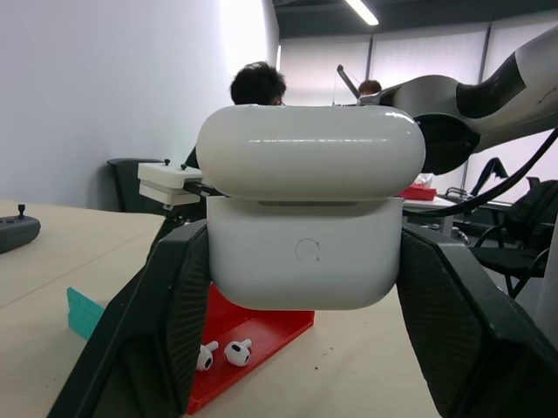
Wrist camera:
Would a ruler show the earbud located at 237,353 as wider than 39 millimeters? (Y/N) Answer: N
